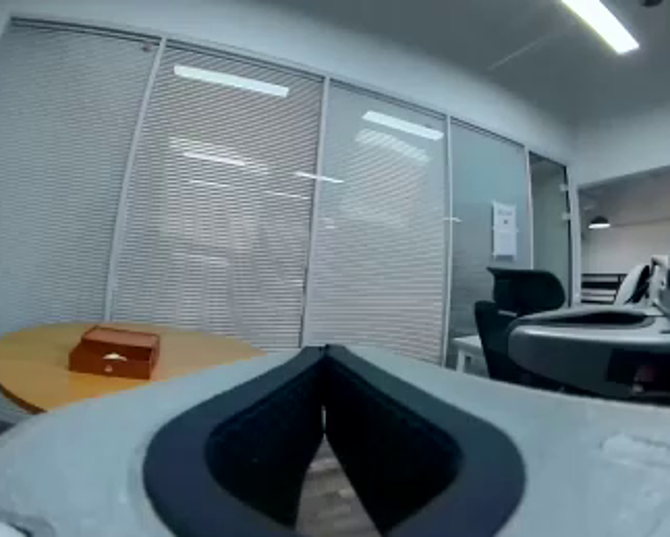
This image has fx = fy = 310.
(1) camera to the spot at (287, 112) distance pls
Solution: 6.0 feet
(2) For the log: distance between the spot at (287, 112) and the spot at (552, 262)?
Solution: 10.3 feet
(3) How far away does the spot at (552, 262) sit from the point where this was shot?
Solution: 10.1 feet
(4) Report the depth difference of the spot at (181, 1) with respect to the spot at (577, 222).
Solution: -5.7 feet
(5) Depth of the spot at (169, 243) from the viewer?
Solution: 5.3 feet
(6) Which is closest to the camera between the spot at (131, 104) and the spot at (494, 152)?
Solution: the spot at (131, 104)
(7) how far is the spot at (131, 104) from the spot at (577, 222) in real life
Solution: 14.8 feet
